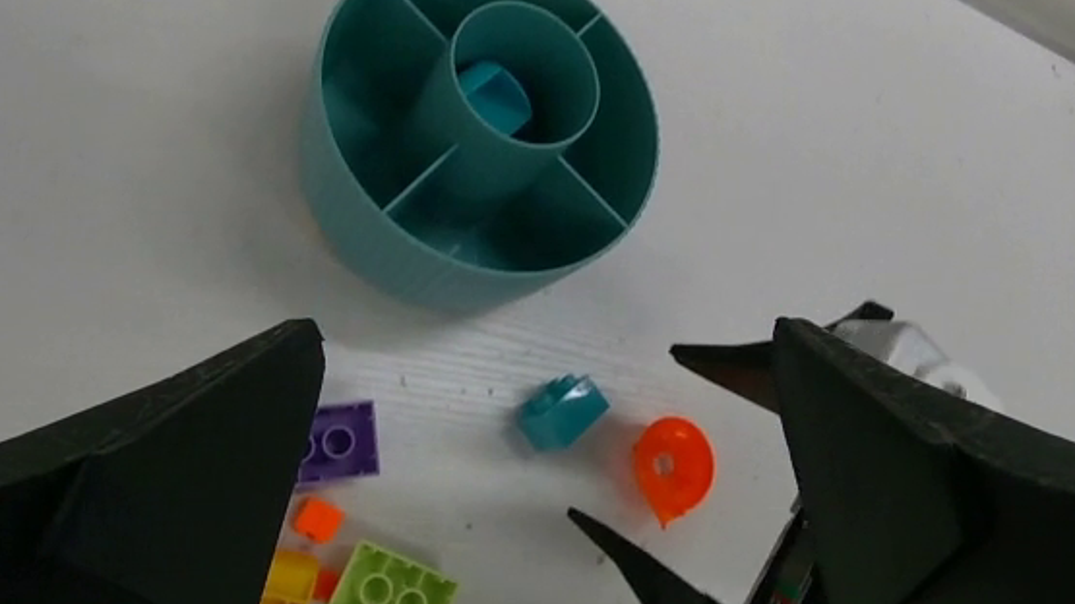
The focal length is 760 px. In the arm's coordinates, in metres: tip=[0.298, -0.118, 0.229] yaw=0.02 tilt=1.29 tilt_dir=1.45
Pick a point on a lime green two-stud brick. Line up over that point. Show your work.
Lime green two-stud brick: pixel (392, 599)
Spot straight below the gripper: (342, 446)
Gap right in the image ≈ 0.026 m
Gap up in the image ≈ -0.060 m
Image right, in the arm's axes = (cos(yaw), sin(yaw)) = (cos(0.02), sin(0.02)) = (1.000, 0.020)
Image up, in the arm's axes = (-sin(yaw), cos(yaw)) = (-0.020, 1.000)
Move = gap right × image right + gap up × image up = 0.026 × (1.000, 0.020) + (-0.060) × (-0.020, 1.000) = (0.027, -0.059) m
Goal = tip + move = (0.298, -0.118) + (0.027, -0.059) = (0.325, -0.177) m
Distance to move = √(0.027² + (-0.059)²) = 0.065 m
Lined up before the move (within 0.02 m)? 0.065 ≥ 0.02, so no
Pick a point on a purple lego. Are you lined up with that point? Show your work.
Purple lego: pixel (343, 426)
Spot straight below the gripper: (342, 446)
Gap right in the image ≈ -0.001 m
Gap up in the image ≈ 0.007 m
Image right, in the arm's axes = (cos(yaw), sin(yaw)) = (cos(0.02), sin(0.02)) = (1.000, 0.020)
Image up, in the arm's axes = (-sin(yaw), cos(yaw)) = (-0.020, 1.000)
Move = gap right × image right + gap up × image up = -0.001 × (1.000, 0.020) + 0.007 × (-0.020, 1.000) = (-0.001, 0.007) m
Goal = tip + move = (0.298, -0.118) + (-0.001, 0.007) = (0.297, -0.111) m
Distance to move = √((-0.001)² + 0.007²) = 0.007 m
Lined up (within 0.02 m)? 0.007 < 0.02, so yes
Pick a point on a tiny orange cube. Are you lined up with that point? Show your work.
Tiny orange cube: pixel (318, 521)
Spot straight below the gripper: (342, 446)
Gap right in the image ≈ -0.006 m
Gap up in the image ≈ -0.030 m
Image right, in the arm's axes = (cos(yaw), sin(yaw)) = (cos(0.02), sin(0.02)) = (1.000, 0.020)
Image up, in the arm's axes = (-sin(yaw), cos(yaw)) = (-0.020, 1.000)
Move = gap right × image right + gap up × image up = -0.006 × (1.000, 0.020) + (-0.030) × (-0.020, 1.000) = (-0.005, -0.030) m
Goal = tip + move = (0.298, -0.118) + (-0.005, -0.030) = (0.293, -0.148) m
Distance to move = √((-0.005)² + (-0.030)²) = 0.030 m
Lined up (within 0.02 m)? 0.030 ≥ 0.02, so no
